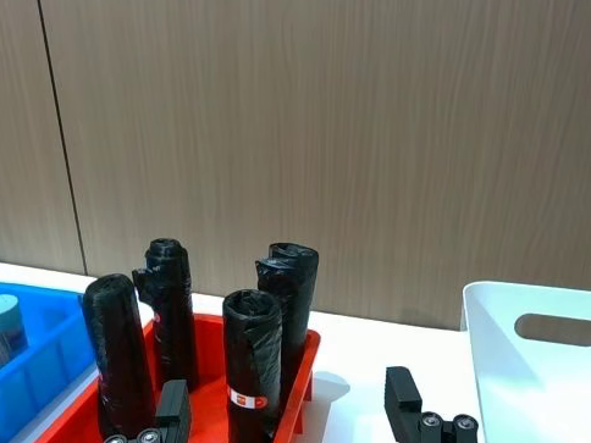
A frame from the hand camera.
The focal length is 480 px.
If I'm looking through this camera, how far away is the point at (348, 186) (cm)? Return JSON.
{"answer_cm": 58.6}
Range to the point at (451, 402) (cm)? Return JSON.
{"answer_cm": 48.1}
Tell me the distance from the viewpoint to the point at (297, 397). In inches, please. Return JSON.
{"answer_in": 15.0}
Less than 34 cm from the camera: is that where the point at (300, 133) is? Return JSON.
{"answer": false}
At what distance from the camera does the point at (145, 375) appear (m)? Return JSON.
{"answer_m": 0.385}
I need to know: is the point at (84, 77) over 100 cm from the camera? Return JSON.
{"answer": false}
